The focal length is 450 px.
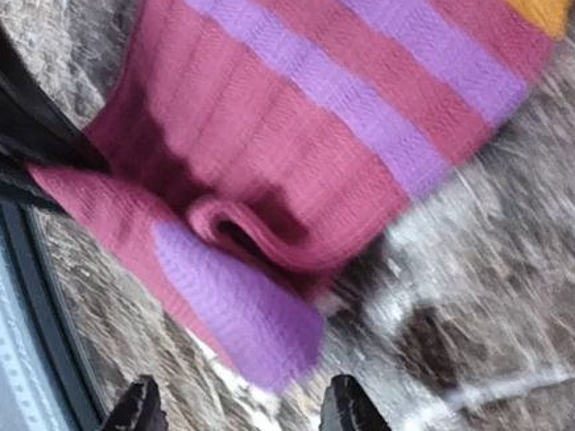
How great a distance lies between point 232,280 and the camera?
90 mm

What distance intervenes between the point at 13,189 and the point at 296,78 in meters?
0.07

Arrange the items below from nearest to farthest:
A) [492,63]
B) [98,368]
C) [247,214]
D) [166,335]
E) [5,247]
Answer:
[492,63], [247,214], [166,335], [98,368], [5,247]

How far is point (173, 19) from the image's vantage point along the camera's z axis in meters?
0.10

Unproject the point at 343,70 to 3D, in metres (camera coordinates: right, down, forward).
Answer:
(0.011, -0.028, 0.084)

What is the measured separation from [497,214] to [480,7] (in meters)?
0.04

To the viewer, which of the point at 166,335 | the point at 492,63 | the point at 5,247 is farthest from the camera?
the point at 5,247

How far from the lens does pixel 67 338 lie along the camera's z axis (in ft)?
0.63

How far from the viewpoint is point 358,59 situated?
8.2 cm

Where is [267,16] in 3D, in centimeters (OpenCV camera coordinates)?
(-0.4, -4.1, 8.8)

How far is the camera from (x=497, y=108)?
73 millimetres

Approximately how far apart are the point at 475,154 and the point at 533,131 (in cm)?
1.3

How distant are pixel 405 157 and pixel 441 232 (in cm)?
1.8

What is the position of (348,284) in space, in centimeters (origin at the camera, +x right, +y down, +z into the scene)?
(1.4, 1.6, 10.3)

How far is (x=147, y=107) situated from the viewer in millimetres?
114

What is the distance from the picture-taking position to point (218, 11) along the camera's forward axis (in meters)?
0.09

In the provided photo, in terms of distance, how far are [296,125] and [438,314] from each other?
1.97 inches

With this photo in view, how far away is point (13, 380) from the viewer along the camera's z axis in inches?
9.46

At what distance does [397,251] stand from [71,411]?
7.86 inches

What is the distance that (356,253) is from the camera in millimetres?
101

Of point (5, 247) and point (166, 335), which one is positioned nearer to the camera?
point (166, 335)

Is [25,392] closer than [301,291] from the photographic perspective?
No

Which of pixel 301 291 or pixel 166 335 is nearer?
pixel 301 291
